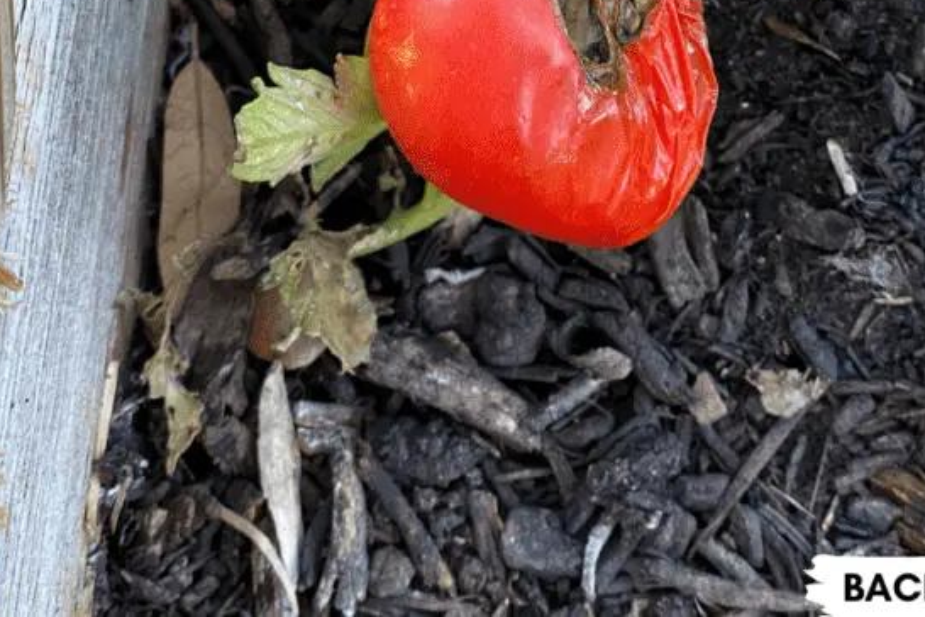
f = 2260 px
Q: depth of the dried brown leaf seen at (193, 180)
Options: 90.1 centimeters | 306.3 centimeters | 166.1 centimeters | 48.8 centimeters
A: 48.8 centimeters
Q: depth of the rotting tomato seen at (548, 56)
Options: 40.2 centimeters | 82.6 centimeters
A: 40.2 centimeters
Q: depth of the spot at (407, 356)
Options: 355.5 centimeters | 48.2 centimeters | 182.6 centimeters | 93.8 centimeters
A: 48.2 centimeters
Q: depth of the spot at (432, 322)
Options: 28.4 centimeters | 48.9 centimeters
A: 48.9 centimeters
